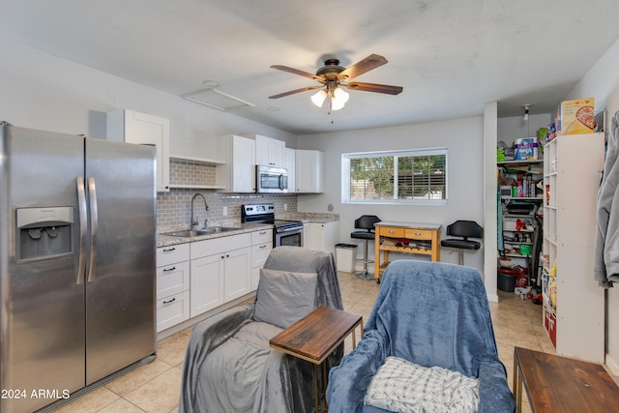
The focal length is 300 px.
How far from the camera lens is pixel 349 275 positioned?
194 inches

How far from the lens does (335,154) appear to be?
17.9 feet

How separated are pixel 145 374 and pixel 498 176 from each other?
466cm

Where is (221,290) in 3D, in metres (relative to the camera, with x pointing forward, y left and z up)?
(3.30, 0.97, -0.93)

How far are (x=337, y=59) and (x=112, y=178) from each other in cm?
195

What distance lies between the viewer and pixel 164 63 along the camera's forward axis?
102 inches

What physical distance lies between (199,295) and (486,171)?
367cm

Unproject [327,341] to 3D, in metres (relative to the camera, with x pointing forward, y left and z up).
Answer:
(1.43, -0.09, -0.65)

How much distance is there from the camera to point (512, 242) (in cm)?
414

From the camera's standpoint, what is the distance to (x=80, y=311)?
1.98m

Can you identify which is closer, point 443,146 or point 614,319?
point 614,319

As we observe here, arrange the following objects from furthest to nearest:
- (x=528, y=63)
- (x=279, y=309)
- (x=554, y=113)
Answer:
(x=554, y=113) > (x=528, y=63) > (x=279, y=309)

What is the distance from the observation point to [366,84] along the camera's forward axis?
235 cm

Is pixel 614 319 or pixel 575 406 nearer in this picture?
pixel 575 406

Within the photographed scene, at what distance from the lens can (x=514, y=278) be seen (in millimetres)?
4039

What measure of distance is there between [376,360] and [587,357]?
2.15 meters

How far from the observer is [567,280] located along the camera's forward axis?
97.5 inches

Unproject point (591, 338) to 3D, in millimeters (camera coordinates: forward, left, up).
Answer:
(2416, -2288, -1067)

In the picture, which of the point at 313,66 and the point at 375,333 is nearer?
the point at 375,333

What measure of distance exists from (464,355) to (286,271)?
1155mm

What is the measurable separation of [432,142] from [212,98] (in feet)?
10.8

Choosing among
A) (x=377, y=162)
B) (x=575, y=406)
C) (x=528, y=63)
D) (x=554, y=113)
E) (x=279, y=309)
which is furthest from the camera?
(x=377, y=162)

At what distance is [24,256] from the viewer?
1.77m
